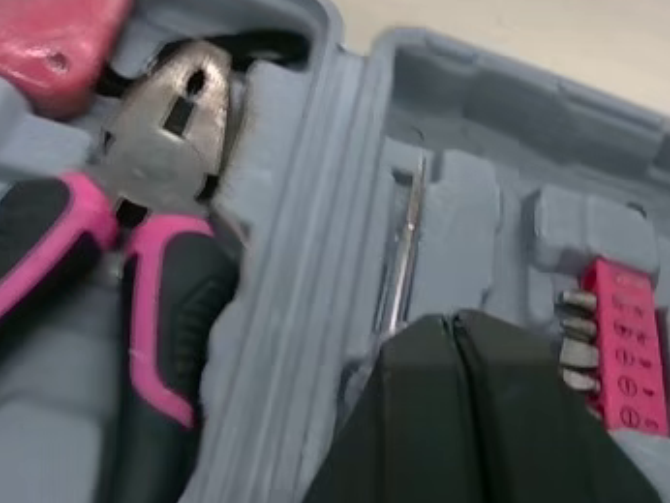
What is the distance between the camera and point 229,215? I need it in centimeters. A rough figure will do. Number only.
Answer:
17
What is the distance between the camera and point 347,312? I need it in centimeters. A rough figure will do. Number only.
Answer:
16
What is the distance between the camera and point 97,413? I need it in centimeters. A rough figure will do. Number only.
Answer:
14
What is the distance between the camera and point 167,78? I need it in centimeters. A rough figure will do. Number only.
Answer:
19
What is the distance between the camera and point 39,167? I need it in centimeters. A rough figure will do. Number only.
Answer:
17
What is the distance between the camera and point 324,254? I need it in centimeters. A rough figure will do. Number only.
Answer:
17
